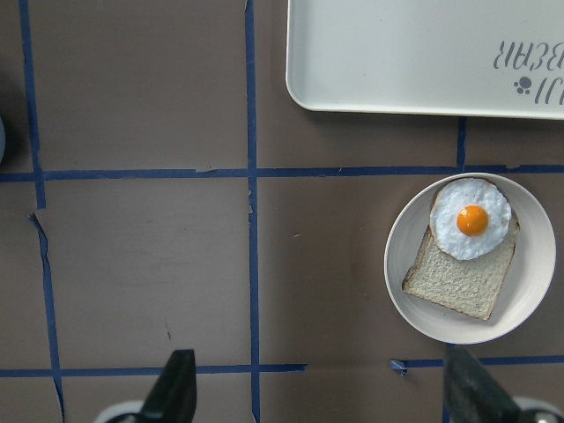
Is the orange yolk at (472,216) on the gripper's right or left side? right
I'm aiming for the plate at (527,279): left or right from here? right
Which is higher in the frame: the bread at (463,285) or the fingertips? the bread at (463,285)
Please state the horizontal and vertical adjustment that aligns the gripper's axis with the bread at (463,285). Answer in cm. 19.1 cm to the right; 6.1 cm down
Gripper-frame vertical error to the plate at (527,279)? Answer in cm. 5.6 cm down
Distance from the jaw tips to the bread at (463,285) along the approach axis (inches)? 12.1 in
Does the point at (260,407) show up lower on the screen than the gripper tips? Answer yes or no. yes
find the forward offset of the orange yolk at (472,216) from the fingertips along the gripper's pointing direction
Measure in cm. 28.8 cm
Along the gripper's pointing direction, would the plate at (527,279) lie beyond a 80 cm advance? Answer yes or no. no
